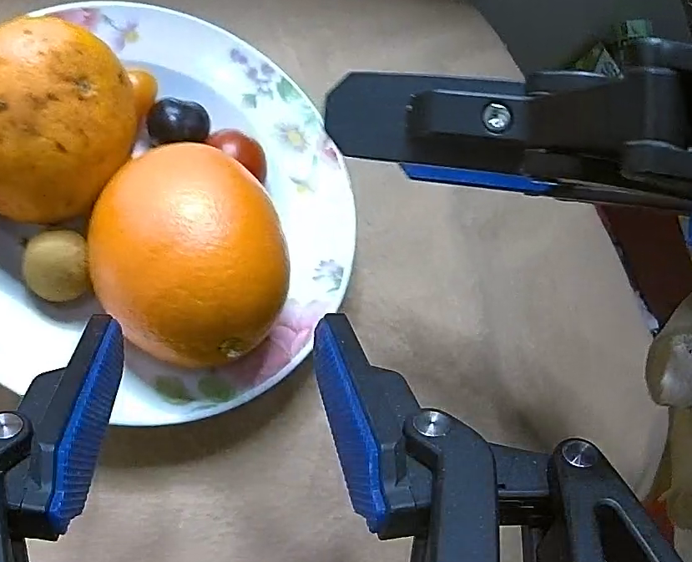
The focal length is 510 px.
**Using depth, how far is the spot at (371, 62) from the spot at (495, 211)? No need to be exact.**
approximately 0.12 metres

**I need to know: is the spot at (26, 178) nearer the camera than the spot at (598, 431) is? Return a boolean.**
true

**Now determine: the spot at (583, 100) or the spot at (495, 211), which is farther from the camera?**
the spot at (495, 211)

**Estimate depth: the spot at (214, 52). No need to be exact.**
approximately 0.21 metres

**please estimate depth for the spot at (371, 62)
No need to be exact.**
approximately 0.31 metres

